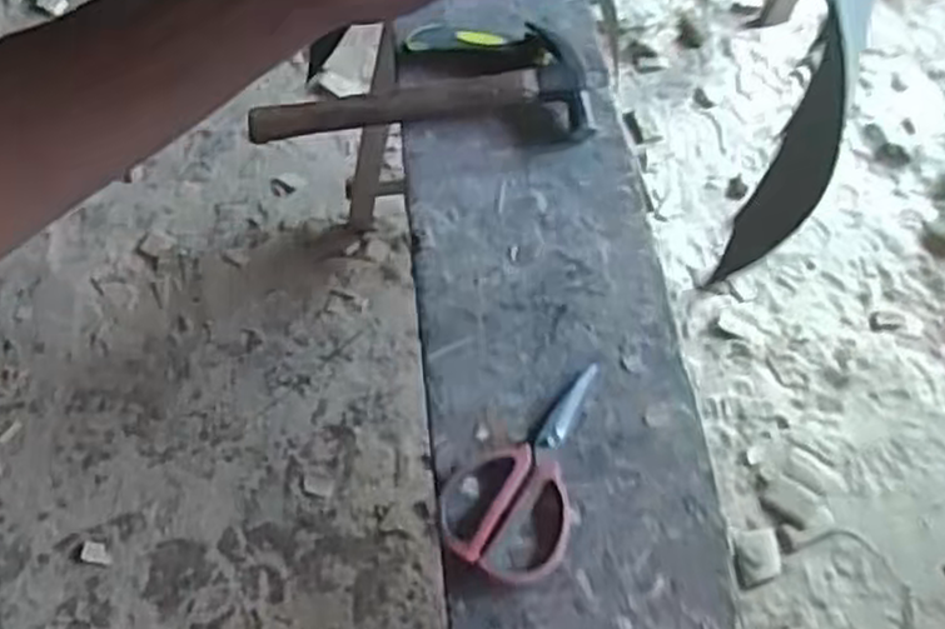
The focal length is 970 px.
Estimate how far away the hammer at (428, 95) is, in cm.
96.3
